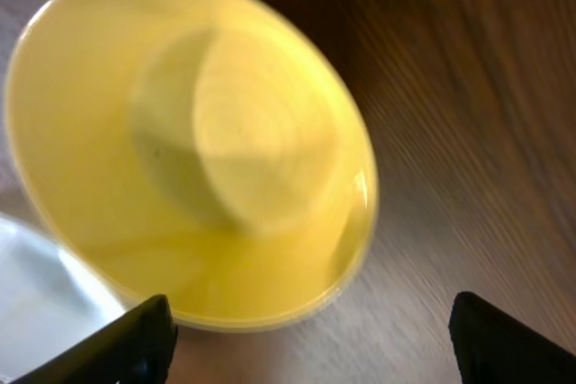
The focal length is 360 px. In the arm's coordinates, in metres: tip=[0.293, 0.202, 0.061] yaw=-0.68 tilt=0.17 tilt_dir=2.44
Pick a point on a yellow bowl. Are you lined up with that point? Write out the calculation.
Yellow bowl: at (190, 146)
Spot straight below the gripper: (340, 202)
Offset right in the image ≈ -0.068 m
Offset up in the image ≈ 0.017 m
Image right, in the arm's axes = (cos(yaw), sin(yaw)) = (cos(-0.68), sin(-0.68)) = (0.778, -0.629)
Image up, in the arm's axes = (-sin(yaw), cos(yaw)) = (0.629, 0.778)
Move = offset right · image right + offset up · image up = -0.068 · (0.778, -0.629) + 0.017 · (0.629, 0.778) = (-0.042, 0.056) m
Target = tip + move = (0.293, 0.202) + (-0.042, 0.056) = (0.251, 0.258) m
Length of the move = √((-0.042)² + 0.056²) = 0.070 m
Lined up (within 0.02 m)? 0.070 ≥ 0.02, so no
